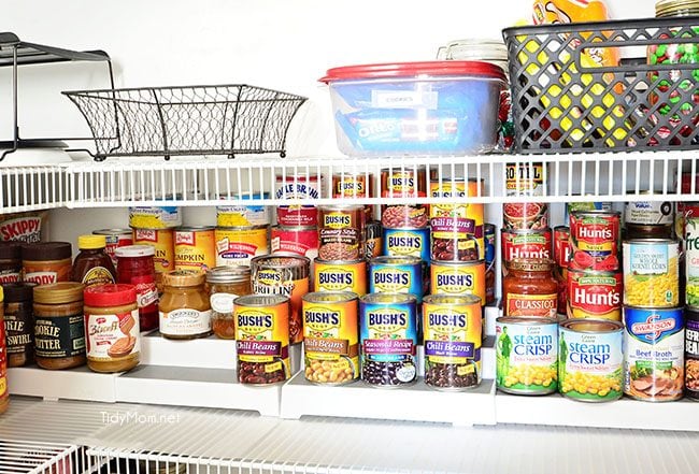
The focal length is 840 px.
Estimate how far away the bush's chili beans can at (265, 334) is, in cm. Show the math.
Opposite edges: (261, 294), (264, 385)
Actual size ≈ 14.5 cm
Size in the image = √((264 − 261)² + (385 − 294)²) = 91 px
Depth = focal length × actual size / size in the image = 840 × 14.5 / 91 = 133.8 cm
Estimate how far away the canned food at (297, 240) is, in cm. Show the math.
Opposite edges: (270, 243), (318, 243)
Actual size ≈ 8.8 cm
Size in the image = 318 − 270 = 48 px
Depth = focal length × actual size / size in the image = 840 × 8.8 / 48 = 154.0 cm
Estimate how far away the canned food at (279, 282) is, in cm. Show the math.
Opposite edges: (290, 254), (290, 342)
Actual size ≈ 15.0 cm
Size in the image = 342 − 254 = 88 px
Depth = focal length × actual size / size in the image = 840 × 15.0 / 88 = 143.2 cm
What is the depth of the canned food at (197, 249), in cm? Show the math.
Opposite edges: (195, 227), (195, 270)
Actual size ≈ 8.2 cm
Size in the image = 270 − 227 = 43 px
Depth = focal length × actual size / size in the image = 840 × 8.2 / 43 = 160.2 cm
